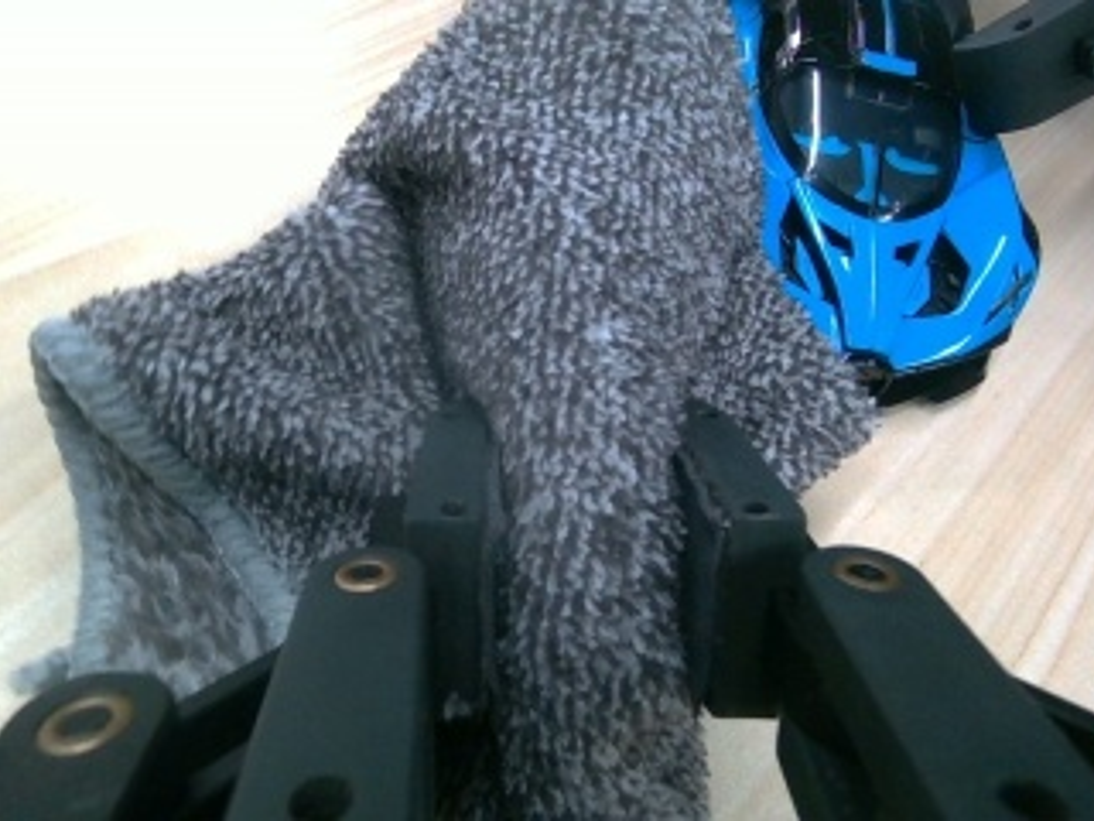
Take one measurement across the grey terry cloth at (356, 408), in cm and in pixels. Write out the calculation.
Real size ~ 10.8 cm
Edge pixels: (49, 408), (870, 408)
Size in the image = 870 - 49 = 821 px
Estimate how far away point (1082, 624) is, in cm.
13.5
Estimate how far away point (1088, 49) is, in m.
0.144
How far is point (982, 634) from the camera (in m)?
0.131
